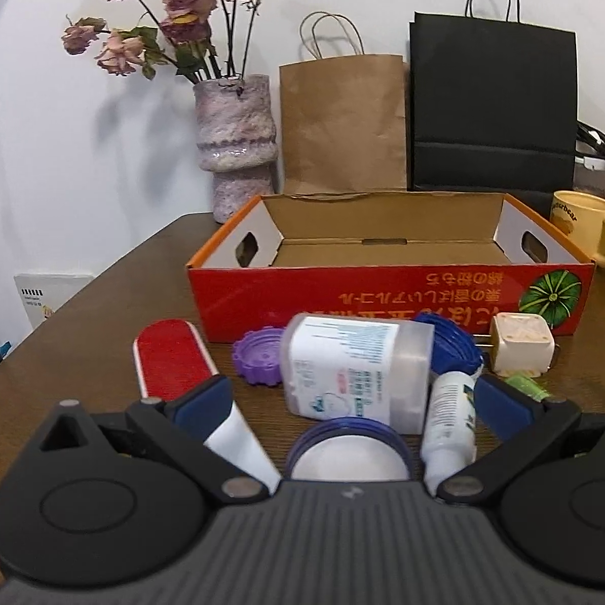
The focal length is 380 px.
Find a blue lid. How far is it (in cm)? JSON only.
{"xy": [451, 349], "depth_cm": 23.9}
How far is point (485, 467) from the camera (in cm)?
6.5
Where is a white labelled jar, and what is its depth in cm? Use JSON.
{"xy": [357, 370], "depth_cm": 19.4}
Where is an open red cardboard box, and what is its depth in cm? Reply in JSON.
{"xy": [388, 296], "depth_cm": 27.8}
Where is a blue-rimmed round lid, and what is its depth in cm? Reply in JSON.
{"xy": [350, 453], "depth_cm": 20.1}
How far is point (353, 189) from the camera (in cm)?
57.8
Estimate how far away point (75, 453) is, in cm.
5.7
